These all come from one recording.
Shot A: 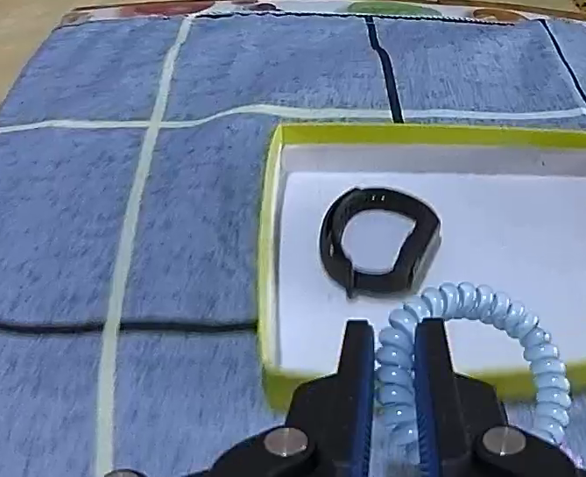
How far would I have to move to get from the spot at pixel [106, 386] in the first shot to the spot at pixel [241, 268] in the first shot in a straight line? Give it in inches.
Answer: 3
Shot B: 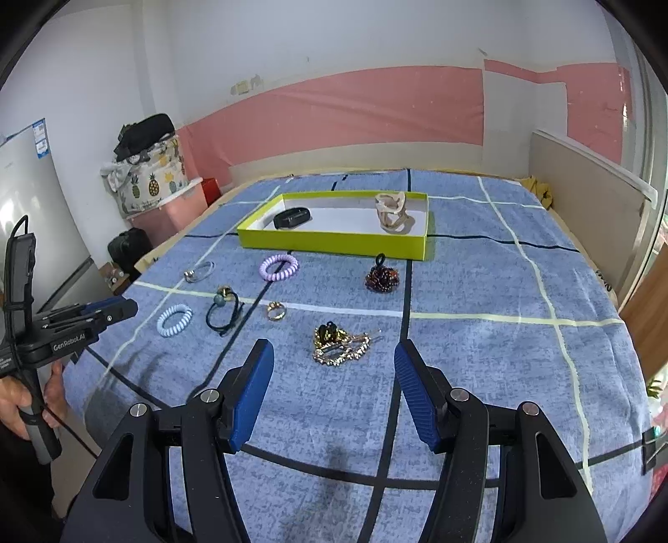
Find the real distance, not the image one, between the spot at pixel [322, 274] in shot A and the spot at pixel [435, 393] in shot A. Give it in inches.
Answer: 7
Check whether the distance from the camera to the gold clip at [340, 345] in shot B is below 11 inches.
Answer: yes
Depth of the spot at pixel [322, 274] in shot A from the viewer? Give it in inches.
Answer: 10
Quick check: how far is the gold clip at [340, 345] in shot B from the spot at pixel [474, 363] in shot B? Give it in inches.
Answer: 5
